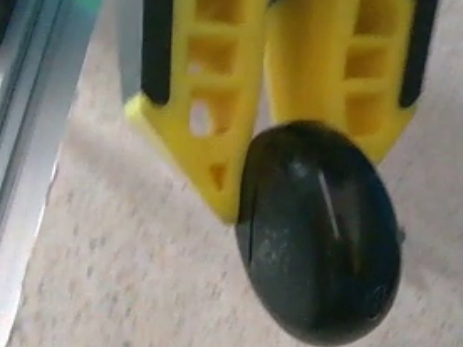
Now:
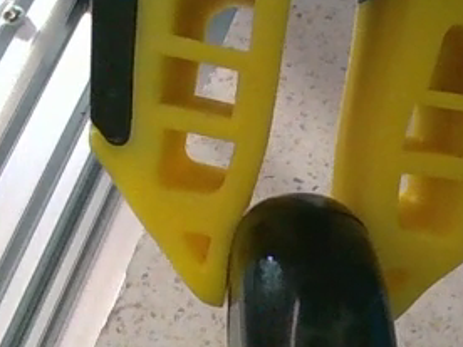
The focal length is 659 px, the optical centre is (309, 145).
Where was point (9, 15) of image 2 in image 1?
out of view
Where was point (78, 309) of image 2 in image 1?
out of view
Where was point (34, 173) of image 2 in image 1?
out of view
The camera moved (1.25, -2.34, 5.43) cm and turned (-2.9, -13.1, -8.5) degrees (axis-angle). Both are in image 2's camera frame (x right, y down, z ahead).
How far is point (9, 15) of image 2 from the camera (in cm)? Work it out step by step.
Match in image 1: out of view, so can't triangulate
Depth by eye ≈ 37.4 cm
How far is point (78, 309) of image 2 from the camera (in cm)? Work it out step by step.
Match in image 1: out of view, so can't triangulate
Depth by eye ≈ 33.1 cm
